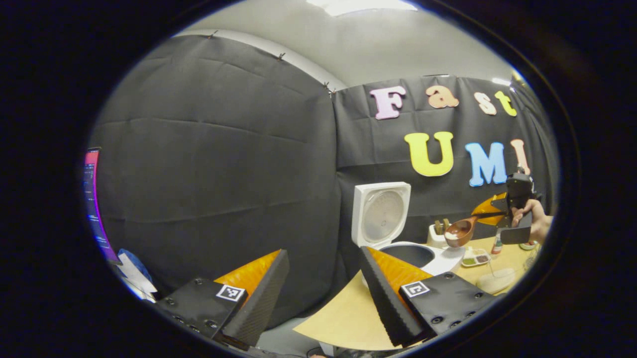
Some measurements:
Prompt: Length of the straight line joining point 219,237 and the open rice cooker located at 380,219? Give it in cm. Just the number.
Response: 68.5

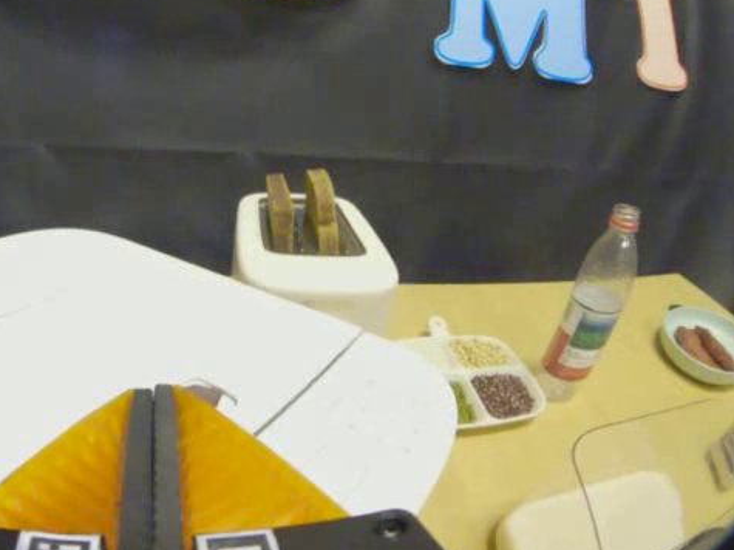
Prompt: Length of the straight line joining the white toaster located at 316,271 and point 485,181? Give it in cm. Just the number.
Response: 57.2

